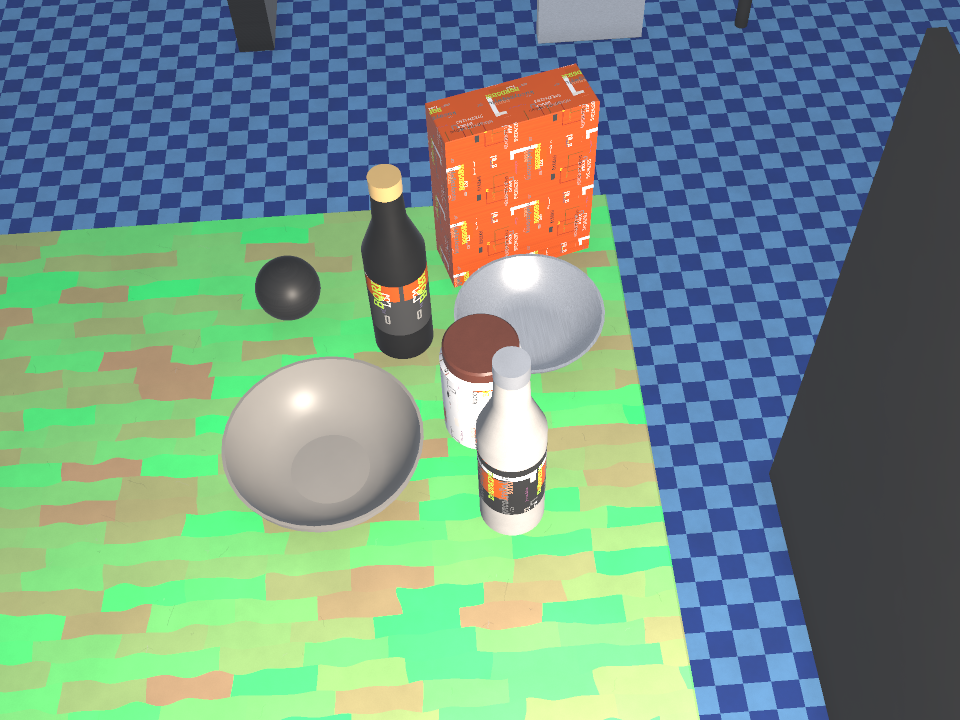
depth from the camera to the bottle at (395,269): 1.1 m.
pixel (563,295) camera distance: 1.2 m.
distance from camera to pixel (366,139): 2.3 m.
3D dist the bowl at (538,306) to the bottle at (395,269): 0.2 m.
